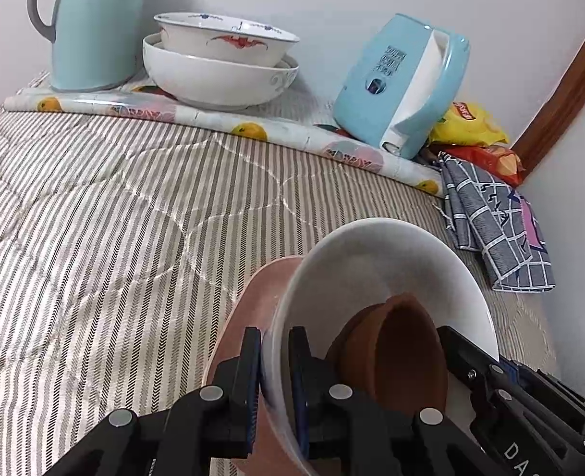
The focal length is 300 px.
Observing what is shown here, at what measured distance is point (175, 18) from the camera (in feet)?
0.946

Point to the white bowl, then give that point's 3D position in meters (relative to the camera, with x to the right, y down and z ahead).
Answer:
(374, 262), at (0.041, 0.012, 0.142)

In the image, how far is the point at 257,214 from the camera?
25.1 cm

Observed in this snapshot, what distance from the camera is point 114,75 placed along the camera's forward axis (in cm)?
28.5

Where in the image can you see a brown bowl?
(403,349)

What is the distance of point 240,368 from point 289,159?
0.264 m

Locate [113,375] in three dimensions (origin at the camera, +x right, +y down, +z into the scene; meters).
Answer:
(-0.105, 0.080, 0.137)

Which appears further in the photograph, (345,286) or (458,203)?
(458,203)

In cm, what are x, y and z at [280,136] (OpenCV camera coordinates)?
(-1.2, -11.1, 30.8)

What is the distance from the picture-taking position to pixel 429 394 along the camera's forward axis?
111mm

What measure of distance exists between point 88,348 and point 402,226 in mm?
188

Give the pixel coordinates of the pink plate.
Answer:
(249, 301)

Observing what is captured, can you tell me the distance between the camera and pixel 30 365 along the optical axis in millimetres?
114

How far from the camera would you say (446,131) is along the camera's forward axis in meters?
0.412

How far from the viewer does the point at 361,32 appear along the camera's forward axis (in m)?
0.383

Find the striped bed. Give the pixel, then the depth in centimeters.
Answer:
(62, 238), 17.2 centimeters

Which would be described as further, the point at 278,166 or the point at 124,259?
the point at 278,166

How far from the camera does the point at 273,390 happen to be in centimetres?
8.0

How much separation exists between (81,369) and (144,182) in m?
0.160

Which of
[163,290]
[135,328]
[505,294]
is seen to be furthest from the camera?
[505,294]

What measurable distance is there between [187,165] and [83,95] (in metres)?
0.168
